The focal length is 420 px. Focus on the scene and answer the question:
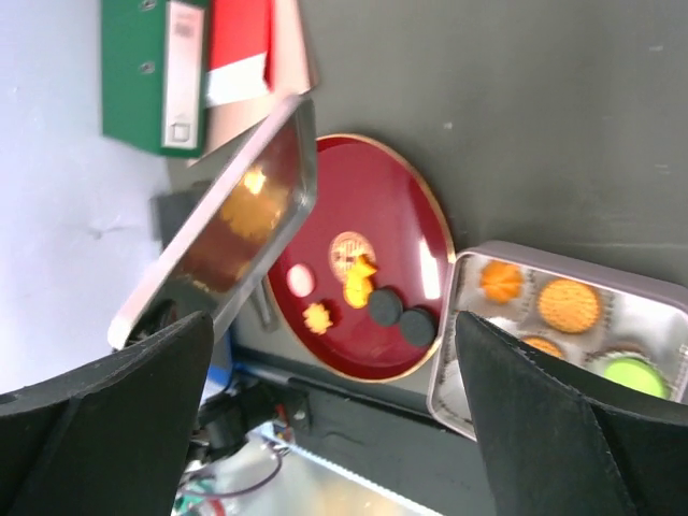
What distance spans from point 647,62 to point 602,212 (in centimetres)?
11.2

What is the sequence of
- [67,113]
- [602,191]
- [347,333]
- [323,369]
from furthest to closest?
1. [67,113]
2. [323,369]
3. [347,333]
4. [602,191]

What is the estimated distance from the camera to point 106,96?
2.386 feet

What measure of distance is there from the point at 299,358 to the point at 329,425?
4.23 inches

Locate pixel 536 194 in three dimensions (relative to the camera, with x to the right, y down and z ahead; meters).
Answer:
(0.171, -0.060, 0.372)

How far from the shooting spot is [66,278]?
75.4 centimetres

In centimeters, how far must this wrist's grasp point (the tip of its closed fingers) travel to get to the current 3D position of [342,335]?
42.6

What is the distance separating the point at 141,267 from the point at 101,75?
0.36 meters

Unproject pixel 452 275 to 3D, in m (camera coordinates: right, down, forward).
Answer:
(0.098, 0.013, 0.382)

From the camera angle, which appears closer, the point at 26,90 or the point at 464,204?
the point at 464,204

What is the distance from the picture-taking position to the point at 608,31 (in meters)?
0.31

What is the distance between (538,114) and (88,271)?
0.78 m

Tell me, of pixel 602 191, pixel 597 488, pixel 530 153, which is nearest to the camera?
pixel 597 488

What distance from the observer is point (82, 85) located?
75.4cm

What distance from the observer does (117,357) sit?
98 millimetres

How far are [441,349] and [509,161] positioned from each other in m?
0.19

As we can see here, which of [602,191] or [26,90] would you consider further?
[26,90]

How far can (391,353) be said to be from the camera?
20.29 inches

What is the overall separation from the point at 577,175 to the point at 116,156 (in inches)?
31.18

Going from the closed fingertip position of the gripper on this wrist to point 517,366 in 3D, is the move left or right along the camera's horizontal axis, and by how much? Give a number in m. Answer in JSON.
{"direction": "right", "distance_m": 0.044}

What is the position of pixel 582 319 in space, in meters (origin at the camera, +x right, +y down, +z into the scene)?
(0.200, 0.049, 0.351)

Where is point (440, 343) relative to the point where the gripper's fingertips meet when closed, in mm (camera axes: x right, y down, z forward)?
(97, 60, 260)

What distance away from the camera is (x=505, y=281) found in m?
0.39

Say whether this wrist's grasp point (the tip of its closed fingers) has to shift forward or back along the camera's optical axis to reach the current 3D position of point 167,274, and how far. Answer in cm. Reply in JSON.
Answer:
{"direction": "forward", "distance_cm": 8.9}

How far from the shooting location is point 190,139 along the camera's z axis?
2.038ft

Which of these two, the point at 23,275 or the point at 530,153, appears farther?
the point at 23,275

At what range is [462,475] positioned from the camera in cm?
48.3
